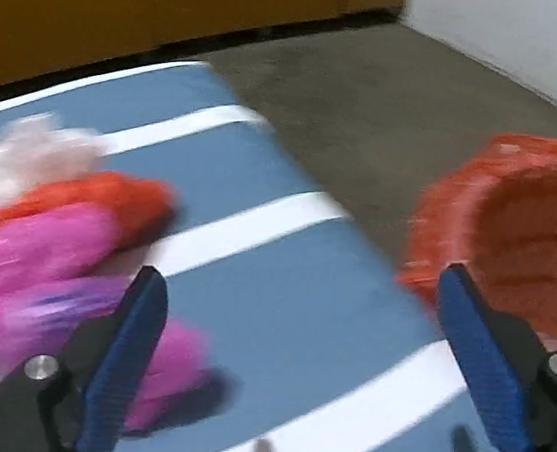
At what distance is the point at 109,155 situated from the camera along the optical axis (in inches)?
13.10

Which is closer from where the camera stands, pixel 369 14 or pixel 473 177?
pixel 473 177

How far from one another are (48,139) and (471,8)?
1.874 meters

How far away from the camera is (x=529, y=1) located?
1372 mm

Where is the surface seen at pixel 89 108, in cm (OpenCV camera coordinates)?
(-17.2, -10.2, 38.8)

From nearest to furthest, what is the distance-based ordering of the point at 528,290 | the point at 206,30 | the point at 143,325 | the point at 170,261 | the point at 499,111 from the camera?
the point at 143,325 → the point at 170,261 → the point at 528,290 → the point at 499,111 → the point at 206,30

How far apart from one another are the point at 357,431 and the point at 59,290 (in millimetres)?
132

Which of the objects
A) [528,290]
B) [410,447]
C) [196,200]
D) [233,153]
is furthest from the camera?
[528,290]

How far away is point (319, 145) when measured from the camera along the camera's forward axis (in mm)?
1260

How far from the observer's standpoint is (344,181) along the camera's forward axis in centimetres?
114.2

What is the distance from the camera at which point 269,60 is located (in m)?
1.684

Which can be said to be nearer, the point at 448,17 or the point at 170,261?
the point at 170,261

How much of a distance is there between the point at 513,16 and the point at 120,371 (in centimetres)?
184.2

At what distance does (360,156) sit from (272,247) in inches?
39.54

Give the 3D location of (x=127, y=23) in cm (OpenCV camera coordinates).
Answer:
(-55.3, -71.0, 149.8)

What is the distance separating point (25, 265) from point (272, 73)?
1.534 m

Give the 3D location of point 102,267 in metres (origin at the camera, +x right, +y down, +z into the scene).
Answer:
(-0.098, 0.025, 0.248)

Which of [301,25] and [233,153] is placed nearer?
[233,153]

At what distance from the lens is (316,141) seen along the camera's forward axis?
1275mm

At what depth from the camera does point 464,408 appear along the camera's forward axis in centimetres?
18.6

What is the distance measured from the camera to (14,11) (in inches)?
50.19

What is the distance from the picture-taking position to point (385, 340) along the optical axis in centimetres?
21.8
